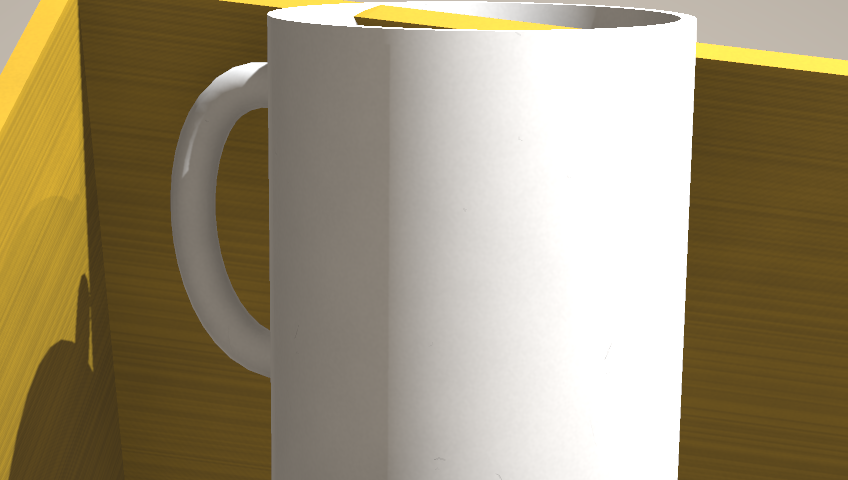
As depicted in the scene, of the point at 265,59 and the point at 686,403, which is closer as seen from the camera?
the point at 265,59

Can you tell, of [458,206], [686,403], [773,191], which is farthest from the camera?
[686,403]

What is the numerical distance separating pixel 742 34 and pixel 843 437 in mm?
1922

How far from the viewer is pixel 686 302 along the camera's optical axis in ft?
1.29

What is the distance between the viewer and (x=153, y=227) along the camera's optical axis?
39.9 cm

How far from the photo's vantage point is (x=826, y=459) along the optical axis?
0.42m

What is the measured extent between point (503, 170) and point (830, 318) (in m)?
0.14

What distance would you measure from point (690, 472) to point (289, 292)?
162mm

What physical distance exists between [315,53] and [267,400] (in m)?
0.16

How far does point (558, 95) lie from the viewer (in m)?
0.29

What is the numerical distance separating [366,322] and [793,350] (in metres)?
0.14

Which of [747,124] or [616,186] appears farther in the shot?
[747,124]

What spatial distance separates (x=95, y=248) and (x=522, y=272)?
145 mm

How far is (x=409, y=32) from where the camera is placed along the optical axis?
28.5 cm

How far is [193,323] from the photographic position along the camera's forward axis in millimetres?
420

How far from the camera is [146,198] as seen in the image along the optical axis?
1.291 feet

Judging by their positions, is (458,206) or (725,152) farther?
(725,152)

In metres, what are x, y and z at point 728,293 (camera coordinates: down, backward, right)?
(0.013, -0.390, 0.072)

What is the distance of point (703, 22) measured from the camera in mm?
2297

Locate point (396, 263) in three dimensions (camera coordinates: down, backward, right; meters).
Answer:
(0.004, -0.294, -0.005)

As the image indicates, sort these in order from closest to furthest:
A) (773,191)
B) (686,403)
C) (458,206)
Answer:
(458,206), (773,191), (686,403)

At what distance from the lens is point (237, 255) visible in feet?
1.32

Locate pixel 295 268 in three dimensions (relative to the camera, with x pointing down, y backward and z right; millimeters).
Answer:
(5, -310, -24)
